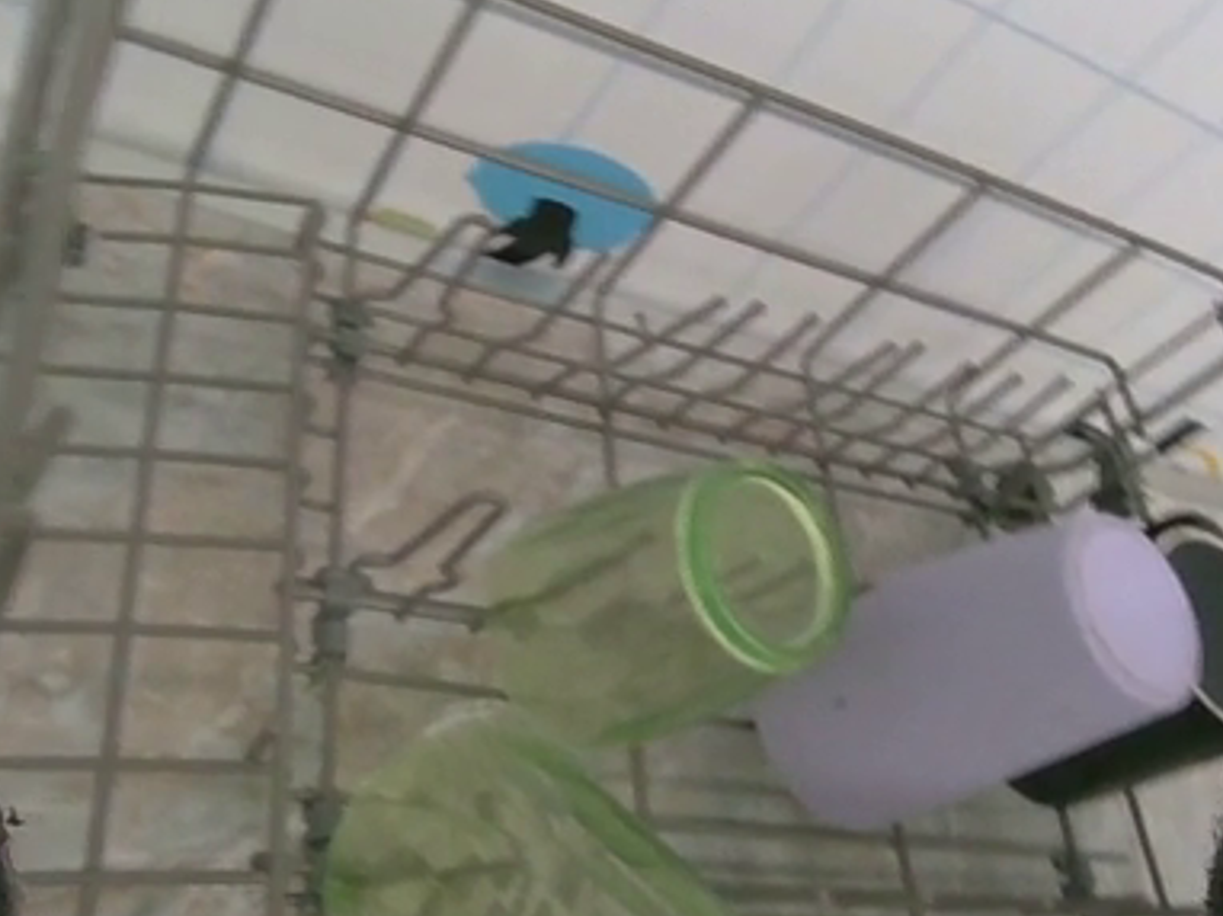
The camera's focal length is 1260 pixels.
<question>Which way should the camera turn, left or right, for the rack near (171, 600) to still be visible after whatever is at the centre of the current view has left the frame?</question>
<answer>left</answer>
<question>Facing the lens head-on, would the lilac tumbler be off to your left or right?</question>
<answer>left</answer>
